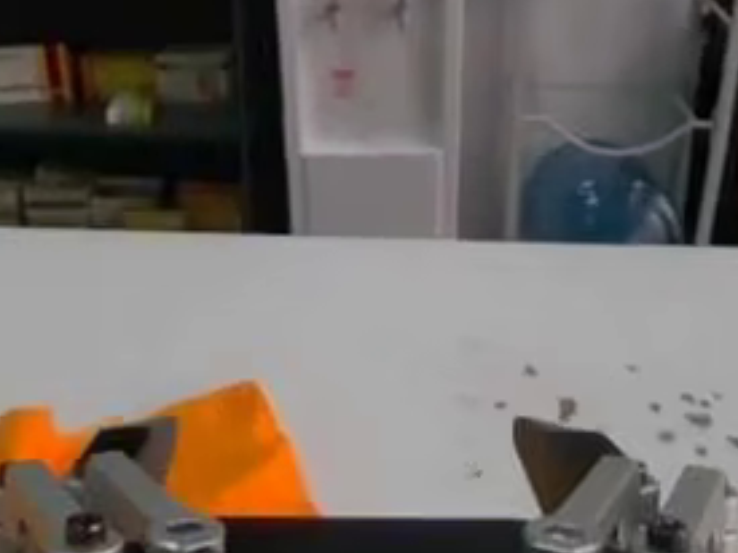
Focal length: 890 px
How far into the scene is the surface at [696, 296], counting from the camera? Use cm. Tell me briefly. That's 48 centimetres.
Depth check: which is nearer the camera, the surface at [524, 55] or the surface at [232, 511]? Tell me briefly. Pretty sure it's the surface at [232, 511].
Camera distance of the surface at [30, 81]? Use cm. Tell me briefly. That's 174 centimetres.
